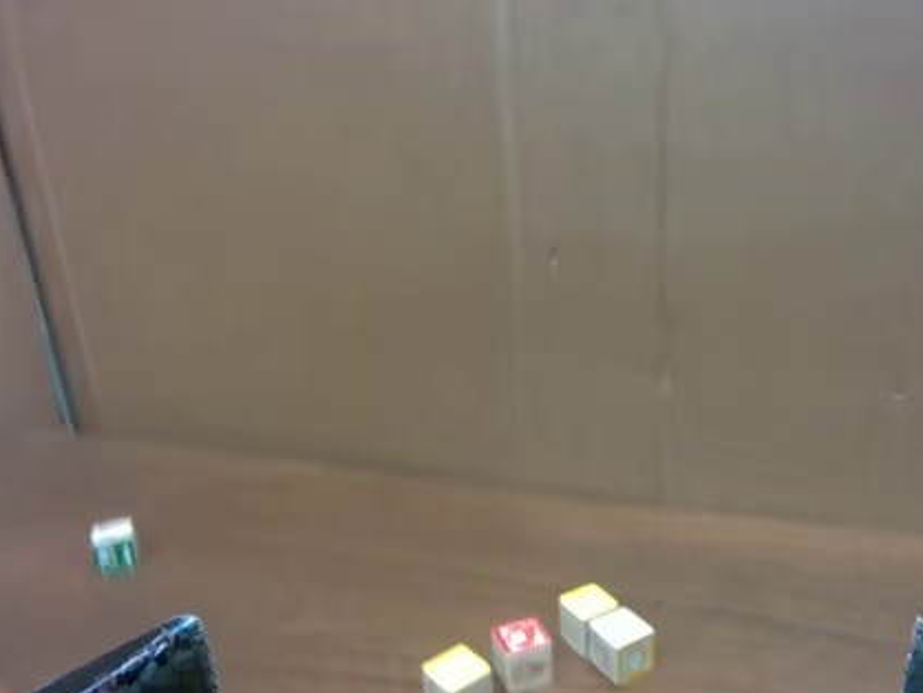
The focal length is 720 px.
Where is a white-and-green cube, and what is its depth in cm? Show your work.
Pixel: (111, 537)
Edges: (113, 519), (113, 574)
Size in pixels = 574 − 519 = 55 px
True size ≈ 4.6 cm
Distance = focal length × true size ÷ size in pixels = 720 × 4.6 ÷ 55 = 60.2 cm
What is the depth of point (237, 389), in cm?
85.4
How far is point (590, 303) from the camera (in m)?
0.651
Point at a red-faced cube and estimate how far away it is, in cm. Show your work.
Pixel: (520, 638)
Edges: (522, 621), (522, 691)
Size in pixels = 691 − 621 = 70 px
True size ≈ 4.1 cm
Distance = focal length × true size ÷ size in pixels = 720 × 4.1 ÷ 70 = 42.2 cm
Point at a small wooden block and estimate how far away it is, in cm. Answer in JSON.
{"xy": [455, 672], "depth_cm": 41.4}
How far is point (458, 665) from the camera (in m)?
0.418
